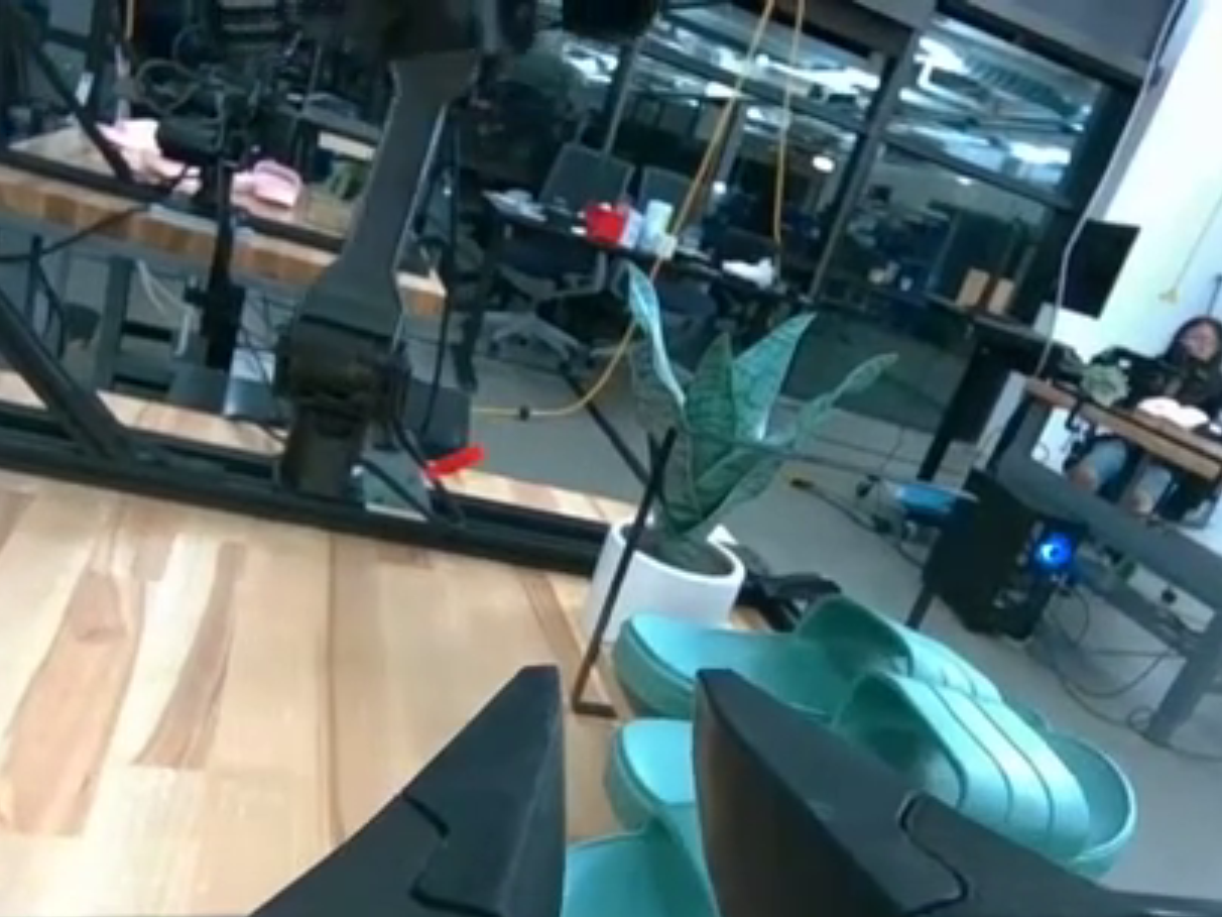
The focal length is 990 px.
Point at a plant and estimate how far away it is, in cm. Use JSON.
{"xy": [727, 452], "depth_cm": 60.8}
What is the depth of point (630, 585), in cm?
63.3
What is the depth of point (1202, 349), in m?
3.463
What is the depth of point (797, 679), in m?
0.522
